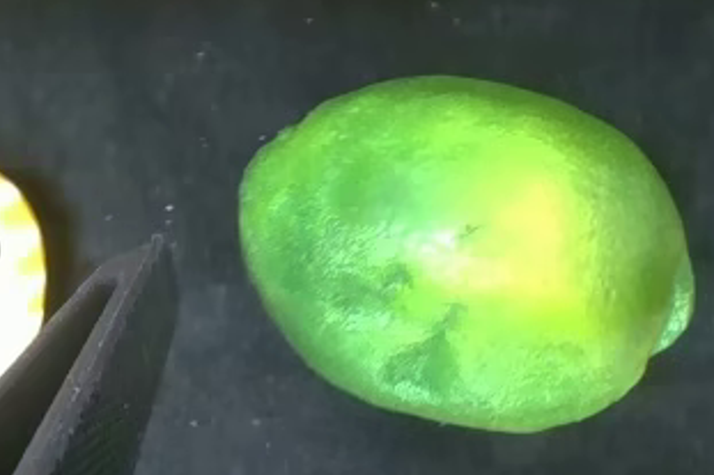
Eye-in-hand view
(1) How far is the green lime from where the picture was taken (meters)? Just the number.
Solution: 0.117
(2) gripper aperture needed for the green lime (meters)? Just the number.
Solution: 0.081
